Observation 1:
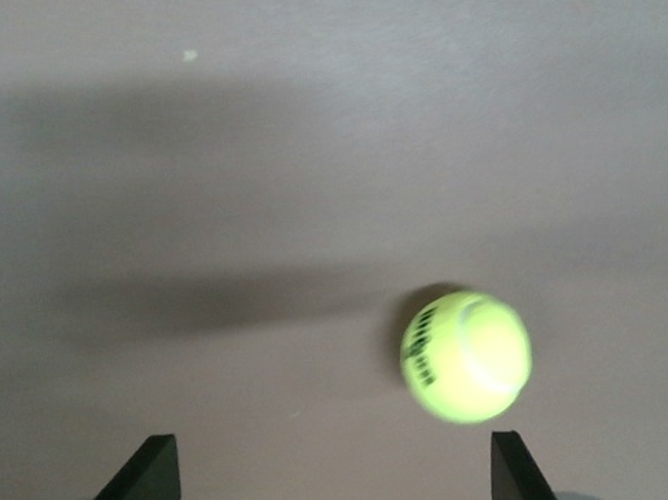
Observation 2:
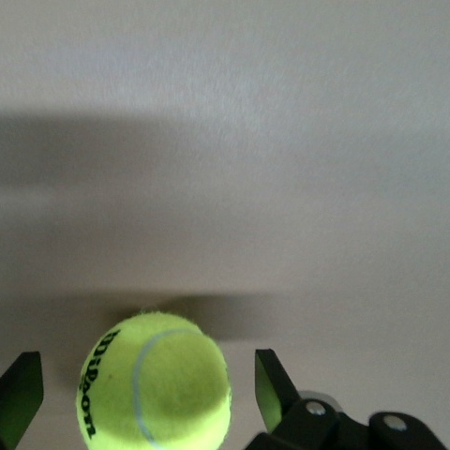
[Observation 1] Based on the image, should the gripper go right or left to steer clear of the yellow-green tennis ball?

left

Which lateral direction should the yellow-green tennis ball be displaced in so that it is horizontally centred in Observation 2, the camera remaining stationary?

right

